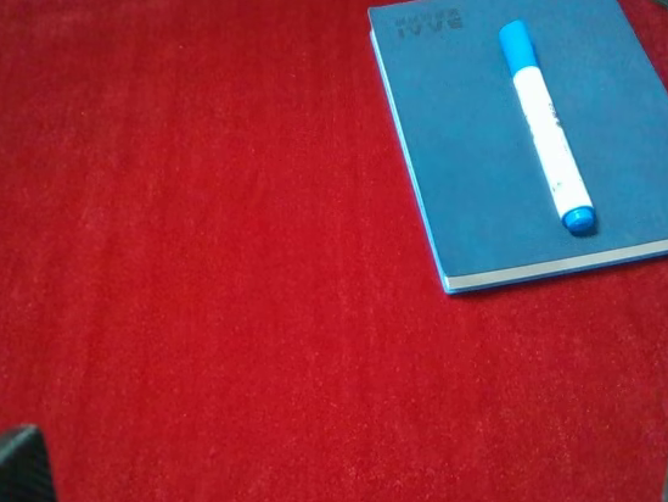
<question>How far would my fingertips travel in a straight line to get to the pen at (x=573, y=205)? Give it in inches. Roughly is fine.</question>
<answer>approximately 11in</answer>
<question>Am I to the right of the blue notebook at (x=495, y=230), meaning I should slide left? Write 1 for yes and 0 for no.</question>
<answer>0</answer>
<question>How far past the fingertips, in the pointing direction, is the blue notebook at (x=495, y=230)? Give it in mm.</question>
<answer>approximately 266mm</answer>
